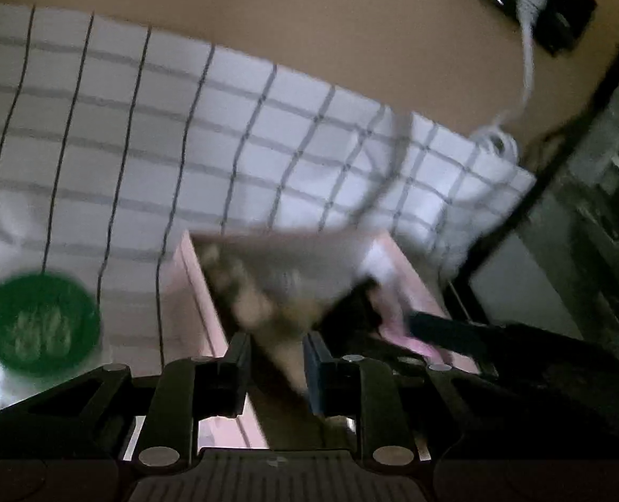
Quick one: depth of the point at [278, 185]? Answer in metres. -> Estimated at 0.352 m.
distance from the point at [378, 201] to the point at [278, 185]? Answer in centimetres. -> Around 10.8 cm.
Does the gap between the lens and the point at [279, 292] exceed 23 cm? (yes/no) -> yes
